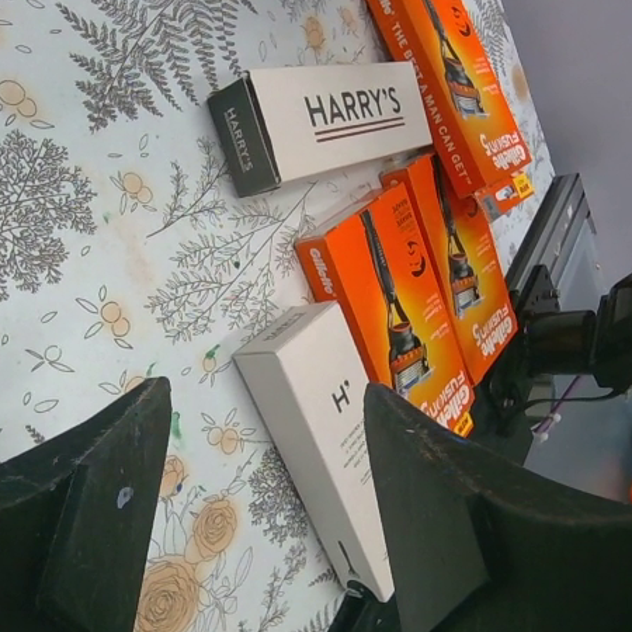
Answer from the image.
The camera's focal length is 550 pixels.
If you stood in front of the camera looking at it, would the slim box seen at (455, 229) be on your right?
no
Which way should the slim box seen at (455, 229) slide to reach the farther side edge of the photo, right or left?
left
